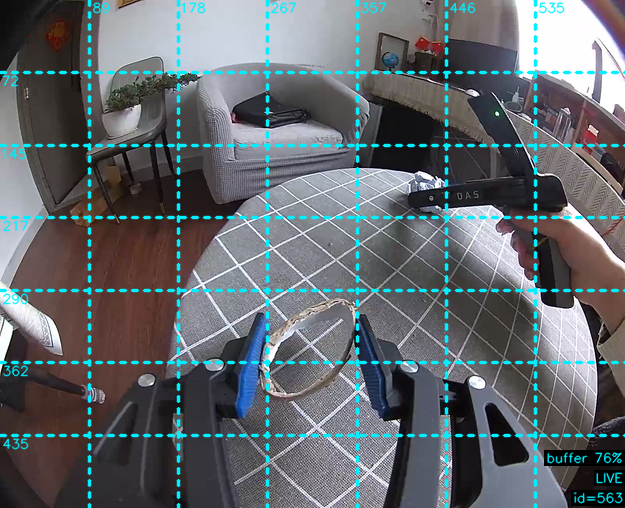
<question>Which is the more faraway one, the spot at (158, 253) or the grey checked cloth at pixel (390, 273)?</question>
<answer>spot at (158, 253)</answer>
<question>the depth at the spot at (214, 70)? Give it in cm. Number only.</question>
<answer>85.8</answer>
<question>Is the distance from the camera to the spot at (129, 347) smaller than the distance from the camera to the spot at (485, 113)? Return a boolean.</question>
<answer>false</answer>
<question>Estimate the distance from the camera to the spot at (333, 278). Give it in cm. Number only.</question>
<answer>18.0</answer>
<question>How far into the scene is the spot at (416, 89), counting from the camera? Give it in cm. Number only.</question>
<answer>92.5</answer>
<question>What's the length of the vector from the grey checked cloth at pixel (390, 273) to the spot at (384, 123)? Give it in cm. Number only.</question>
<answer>141.7</answer>
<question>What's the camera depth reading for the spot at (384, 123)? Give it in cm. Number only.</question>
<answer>125.7</answer>
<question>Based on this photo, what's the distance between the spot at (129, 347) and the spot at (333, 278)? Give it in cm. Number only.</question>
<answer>77.0</answer>
